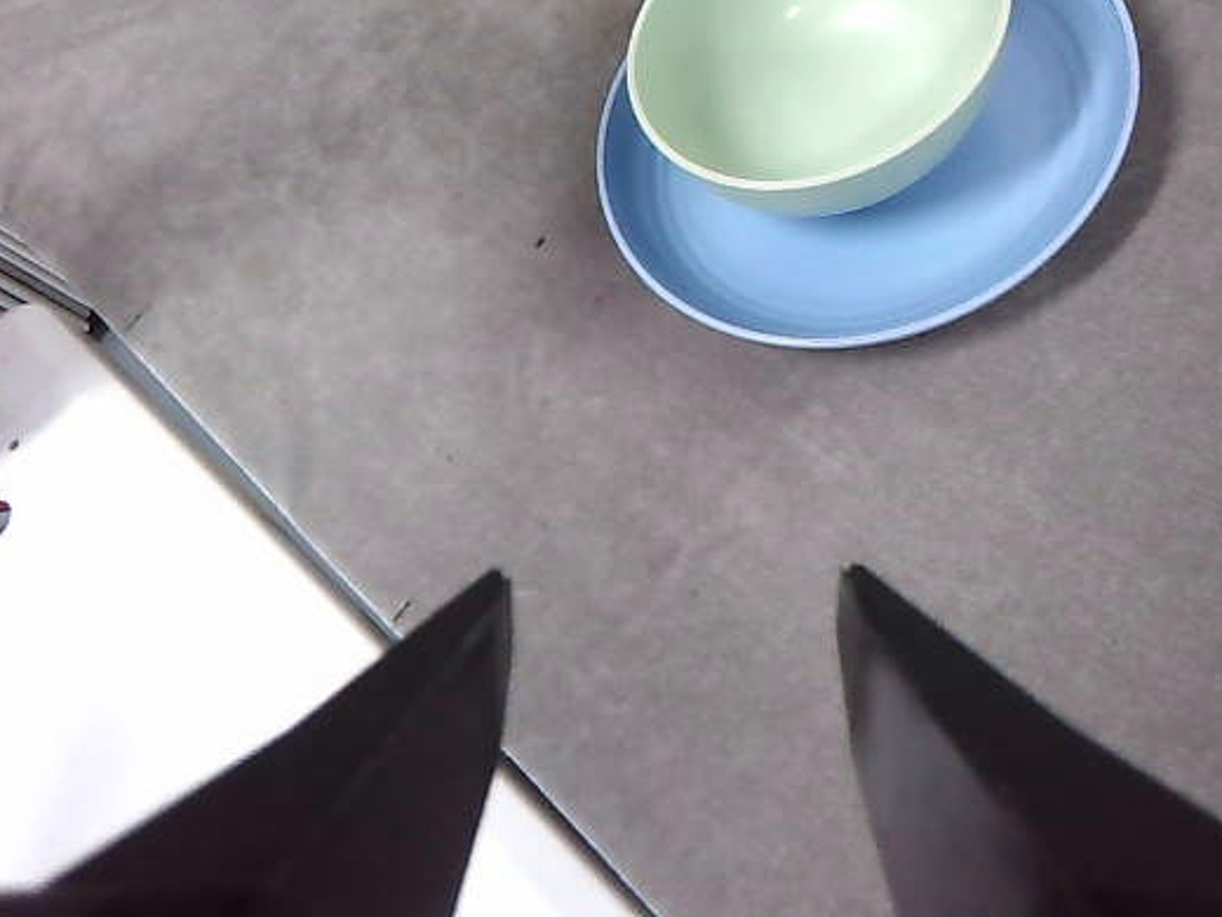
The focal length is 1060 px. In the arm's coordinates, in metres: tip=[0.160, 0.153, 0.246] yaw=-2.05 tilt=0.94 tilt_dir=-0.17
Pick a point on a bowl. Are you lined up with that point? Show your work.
Bowl: at (821, 36)
Where the gripper would land if lowered straight down: (958, 812)
Error right in the picture ≈ -0.016 m
Error up in the picture ≈ 0.279 m
Picture right, in the arm's axes = (cos(yaw), sin(yaw)) = (cos(-2.05), sin(-2.05)) = (-0.461, -0.887)
Picture up, in the arm's axes = (-sin(yaw), cos(yaw)) = (0.887, -0.461)
Move = error right * picture right + error up * picture up = -0.016 * (-0.461, -0.887) + 0.279 * (0.887, -0.461) = (0.255, -0.114) m
Target = tip + move = (0.160, 0.153) + (0.255, -0.114) = (0.415, 0.039) m
Distance to move = sqrt(0.255^2 + (-0.114)^2) = 0.279 m
Lined up (within 0.02 m)? 0.279 >= 0.02, so no
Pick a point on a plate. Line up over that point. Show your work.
Plate: at (1030, 168)
Where the gripper would land if lowered straight down: (958, 812)
Error right in the picture ≈ 0.052 m
Error up in the picture ≈ 0.208 m
Picture right, in the arm's axes = (cos(yaw), sin(yaw)) = (cos(-2.05), sin(-2.05)) = (-0.461, -0.887)
Picture up, in the arm's axes = (-sin(yaw), cos(yaw)) = (0.887, -0.461)
Move = error right * picture right + error up * picture up = 0.052 * (-0.461, -0.887) + 0.208 * (0.887, -0.461) = (0.161, -0.142) m
Target = tip + move = (0.160, 0.153) + (0.161, -0.142) = (0.321, 0.011) m
Distance to move = sqrt(0.161^2 + (-0.142)^2) = 0.215 m
Lined up before moving (within 0.02 m)? 0.215 >= 0.02, so no
